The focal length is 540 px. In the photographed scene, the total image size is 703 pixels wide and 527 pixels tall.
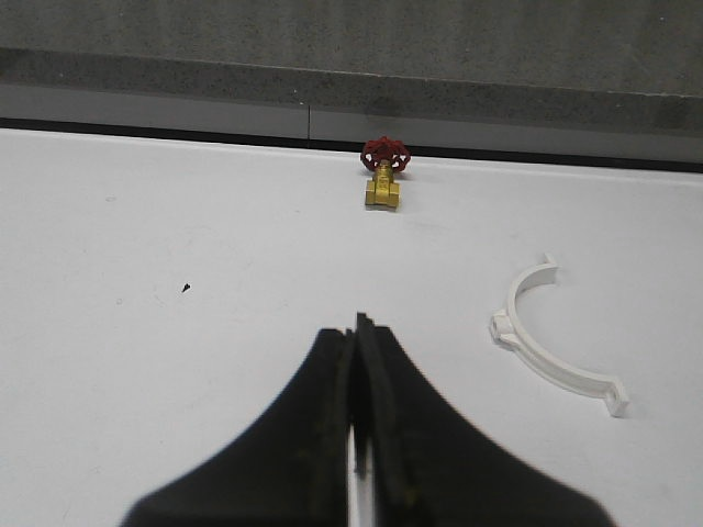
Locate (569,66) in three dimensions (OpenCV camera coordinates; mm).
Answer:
(240, -191, 601)

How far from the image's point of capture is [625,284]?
0.489 m

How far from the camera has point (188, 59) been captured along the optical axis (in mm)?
562

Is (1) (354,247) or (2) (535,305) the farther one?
(1) (354,247)

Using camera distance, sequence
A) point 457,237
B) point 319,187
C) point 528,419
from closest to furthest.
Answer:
point 528,419 < point 457,237 < point 319,187

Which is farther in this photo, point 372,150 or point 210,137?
point 210,137

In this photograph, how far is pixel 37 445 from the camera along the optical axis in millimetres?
345

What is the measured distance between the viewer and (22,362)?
15.36 inches

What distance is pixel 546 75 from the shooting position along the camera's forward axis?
0.583 m

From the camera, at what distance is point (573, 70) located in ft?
1.948

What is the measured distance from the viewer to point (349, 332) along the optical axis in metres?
0.381

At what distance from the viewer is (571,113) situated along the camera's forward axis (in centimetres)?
58.8

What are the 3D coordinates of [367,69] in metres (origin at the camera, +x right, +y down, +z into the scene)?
(0.016, -0.179, 0.571)

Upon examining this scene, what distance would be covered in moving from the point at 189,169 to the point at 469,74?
12.50 inches

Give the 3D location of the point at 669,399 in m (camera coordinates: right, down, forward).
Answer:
(0.233, 0.118, 0.399)

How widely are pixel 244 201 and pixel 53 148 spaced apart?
23.2 cm

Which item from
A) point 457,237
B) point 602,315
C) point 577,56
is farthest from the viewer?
point 577,56

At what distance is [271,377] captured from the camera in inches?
15.48

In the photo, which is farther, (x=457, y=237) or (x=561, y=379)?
(x=457, y=237)

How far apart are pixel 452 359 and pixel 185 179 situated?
1.098 ft

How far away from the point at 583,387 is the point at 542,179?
11.06 inches

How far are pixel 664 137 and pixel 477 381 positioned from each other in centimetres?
39.7

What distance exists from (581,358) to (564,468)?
9.8cm
